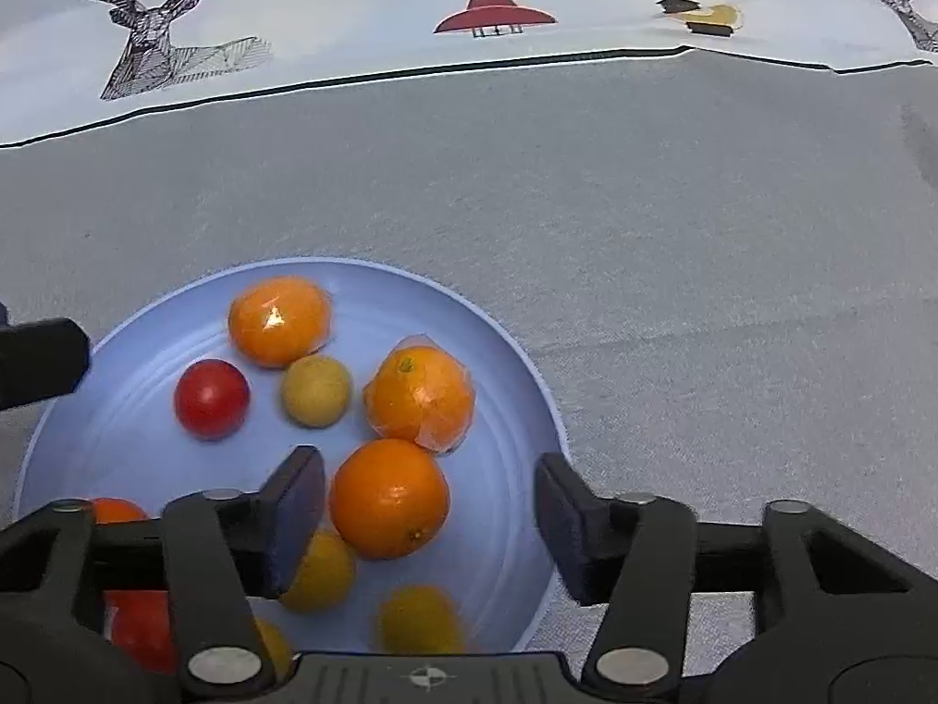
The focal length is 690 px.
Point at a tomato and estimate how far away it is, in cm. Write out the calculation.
Position in the image: (211, 398)
Opposite edges: (211, 359), (211, 440)
Size in pixels = 440 - 359 = 81 px
Real size: about 3.0 cm
Depth = focal length * real size / size in pixels = 690 * 3.0 / 81 = 25.6 cm
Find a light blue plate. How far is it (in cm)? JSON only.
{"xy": [130, 385], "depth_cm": 26.3}
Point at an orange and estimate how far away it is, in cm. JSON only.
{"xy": [388, 498], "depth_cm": 20.4}
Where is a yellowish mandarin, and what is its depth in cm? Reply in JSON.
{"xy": [421, 618], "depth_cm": 19.1}
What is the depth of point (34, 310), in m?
0.306
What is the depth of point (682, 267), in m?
0.294
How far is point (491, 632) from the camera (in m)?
0.195
